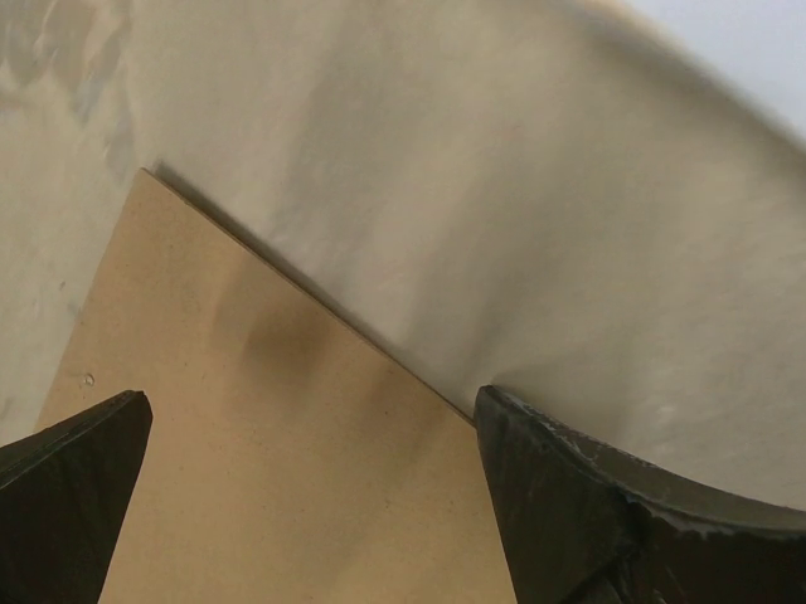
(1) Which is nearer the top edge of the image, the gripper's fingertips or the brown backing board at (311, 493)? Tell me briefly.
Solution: The gripper's fingertips are closer to the top edge than the brown backing board at (311, 493).
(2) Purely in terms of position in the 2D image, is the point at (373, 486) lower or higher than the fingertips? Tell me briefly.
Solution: The point at (373, 486) is lower in the 2D image.
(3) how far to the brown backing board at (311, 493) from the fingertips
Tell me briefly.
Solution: 4.4 centimeters away.
